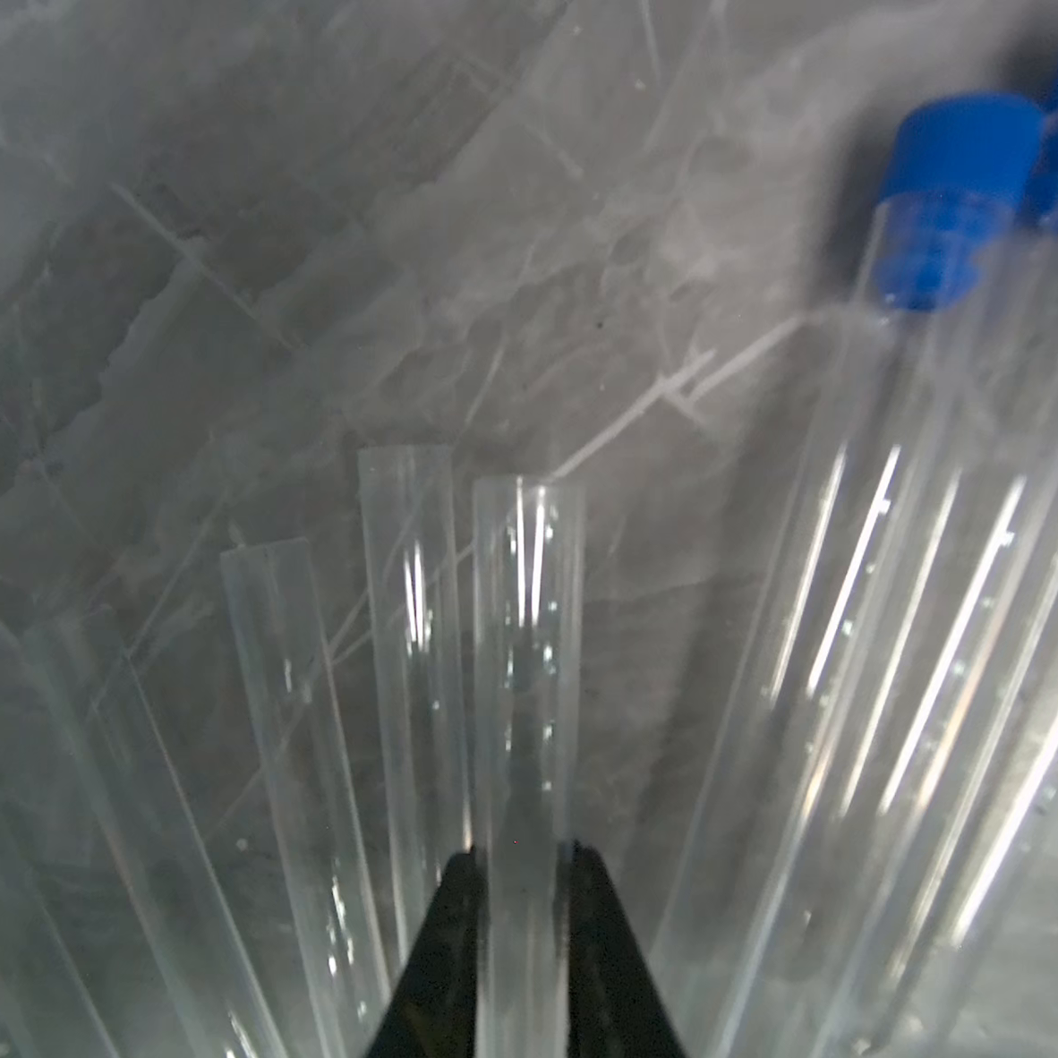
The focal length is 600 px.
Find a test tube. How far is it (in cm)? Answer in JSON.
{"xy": [530, 516], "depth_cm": 10.2}
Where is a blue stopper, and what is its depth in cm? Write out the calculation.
Pixel: (966, 147)
Edge pixels: (884, 180), (1012, 217)
Span in pixels = sqrt((1012 - 884)^2 + (217 - 180)^2) = 133 px
Actual span ≈ 1.6 cm
Distance from the camera = focal length * actual span / span in pixels = 600 * 1.6 / 133 = 7.2 cm
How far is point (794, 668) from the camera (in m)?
0.09
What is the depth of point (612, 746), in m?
0.10
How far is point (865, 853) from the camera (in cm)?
9.4
